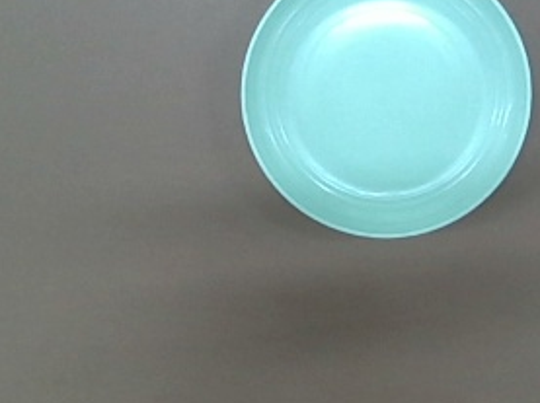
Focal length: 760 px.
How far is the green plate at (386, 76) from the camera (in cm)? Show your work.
True size ≈ 19.7 cm
Opposite edges: (242, 94), (531, 94)
Size in pixels = 531 − 242 = 289 px
Distance = focal length × true size / size in pixels = 760 × 19.7 / 289 = 51.8 cm
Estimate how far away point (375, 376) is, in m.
0.573
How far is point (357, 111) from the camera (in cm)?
53.7
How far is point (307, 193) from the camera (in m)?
0.533
